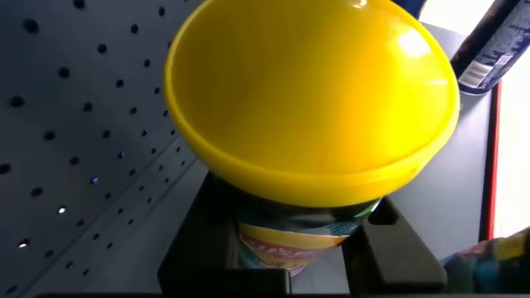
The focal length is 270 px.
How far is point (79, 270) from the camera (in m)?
0.22
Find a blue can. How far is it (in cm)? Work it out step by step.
Position in the image: (495, 44)
Endpoints: (474, 29), (515, 61)
Size in pixels = sqrt((515 - 474)^2 + (61 - 29)^2) = 52 px
True size: about 6.2 cm
Distance = focal length * true size / size in pixels = 270 * 6.2 / 52 = 32.2 cm
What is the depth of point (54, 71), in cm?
15.8
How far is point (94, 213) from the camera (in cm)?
21.9
